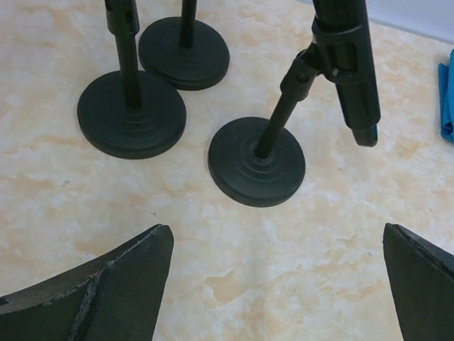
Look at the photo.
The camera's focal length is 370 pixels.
How far apart sideways are the gripper tips and the stand near (x=132, y=121), and in what direction? Left 15.4 centimetres.
How far must the fingertips go to be at the black mic near (x=358, y=102)? 18.0 centimetres.
if the hand moves 50 centimetres straight ahead, does it still fall short of the stand near (x=132, y=121)
Write 1 for yes and 0 for no. 0
